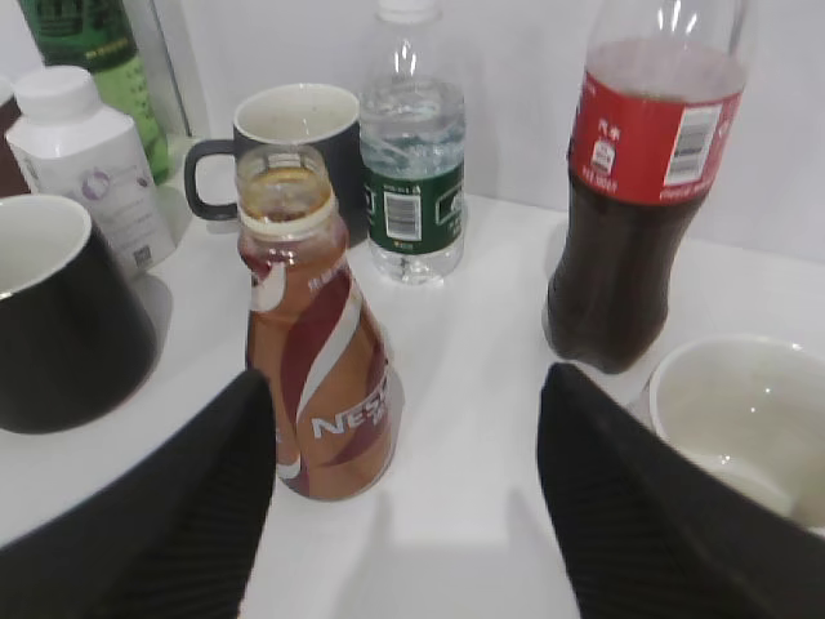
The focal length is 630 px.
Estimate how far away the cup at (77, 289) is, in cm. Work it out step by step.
Real size ≈ 10.3 cm
Opposite edges: (77, 204), (77, 423)
Size in the image = 423 - 204 = 219 px
Depth = focal length · real size / size in the image = 630 · 10.3 / 219 = 29.6 cm
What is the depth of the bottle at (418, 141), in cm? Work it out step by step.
Real size ≈ 5.4 cm
Opposite edges: (361, 141), (463, 141)
Size in the image = 463 - 361 = 102 px
Depth = focal length · real size / size in the image = 630 · 5.4 / 102 = 33.4 cm
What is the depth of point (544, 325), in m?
0.34
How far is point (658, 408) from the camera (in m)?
0.22
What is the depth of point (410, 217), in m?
0.35
